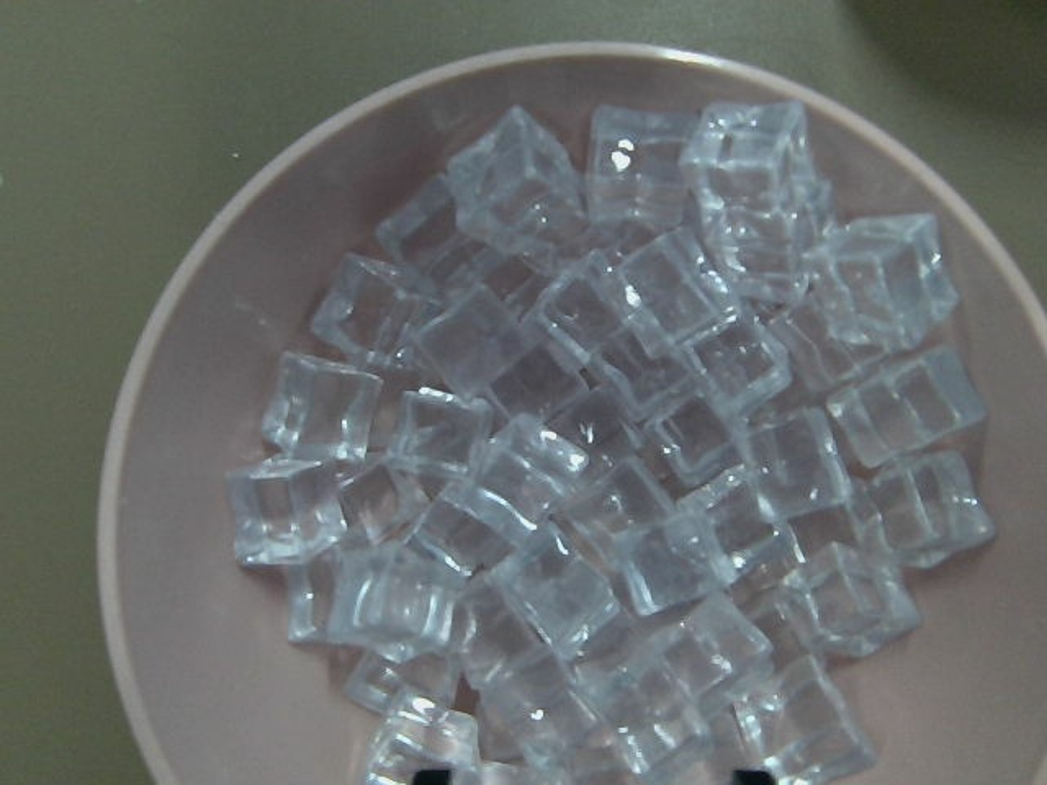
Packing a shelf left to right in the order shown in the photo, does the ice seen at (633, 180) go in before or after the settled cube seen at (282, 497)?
after

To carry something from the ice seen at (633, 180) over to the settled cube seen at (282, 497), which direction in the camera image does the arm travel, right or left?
left

